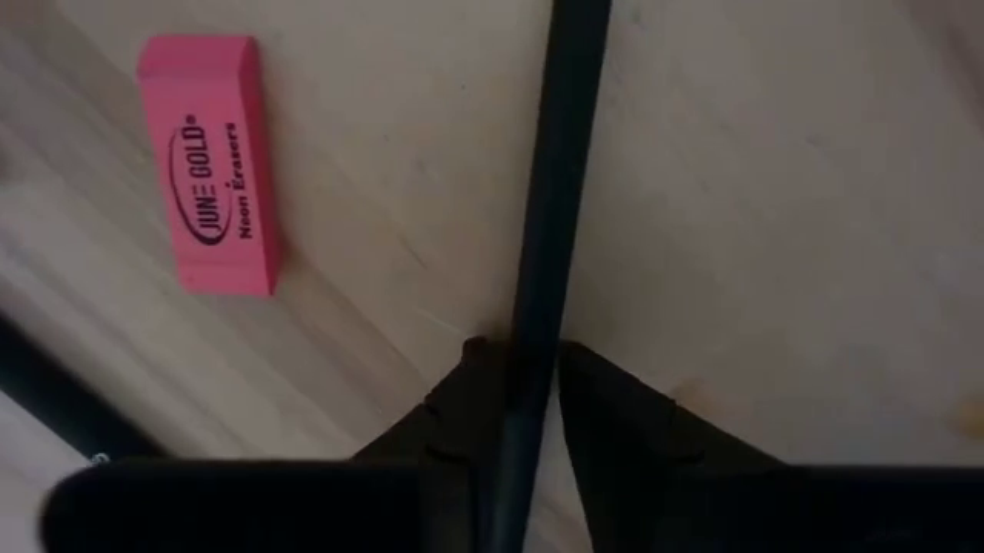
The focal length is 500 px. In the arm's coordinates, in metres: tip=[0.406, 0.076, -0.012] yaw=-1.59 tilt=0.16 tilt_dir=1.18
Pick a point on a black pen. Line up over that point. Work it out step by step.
Black pen: at (541, 231)
Where the gripper would land: (541, 367)
Error right in the image ≈ -0.001 m
Error up in the image ≈ 0.032 m
Image right, in the arm's axes = (cos(yaw), sin(yaw)) = (cos(-1.59), sin(-1.59)) = (-0.019, -1.000)
Image up, in the arm's axes = (-sin(yaw), cos(yaw)) = (1.000, -0.019)
Move = error right × image right + error up × image up = -0.001 × (-0.019, -1.000) + 0.032 × (1.000, -0.019) = (0.032, 0.000) m
New position = tip + move = (0.406, 0.076) + (0.032, 0.000) = (0.438, 0.076) m
Distance to move = √(0.032² + 0.000²) = 0.032 m
Lined up already (within 0.02 m)? 0.032 ≥ 0.02, so no
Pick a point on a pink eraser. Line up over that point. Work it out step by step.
Pink eraser: at (209, 160)
Where the gripper would land: (541, 367)
Error right in the image ≈ -0.061 m
Error up in the image ≈ 0.046 m
Image right, in the arm's axes = (cos(yaw), sin(yaw)) = (cos(-1.59), sin(-1.59)) = (-0.019, -1.000)
Image up, in the arm's axes = (-sin(yaw), cos(yaw)) = (1.000, -0.019)
Move = error right × image right + error up × image up = -0.061 × (-0.019, -1.000) + 0.046 × (1.000, -0.019) = (0.047, 0.060) m
New position = tip + move = (0.406, 0.076) + (0.047, 0.060) = (0.453, 0.136) m
Distance to move = √(0.047² + 0.060²) = 0.076 m
Lined up already (within 0.02 m)? 0.076 ≥ 0.02, so no
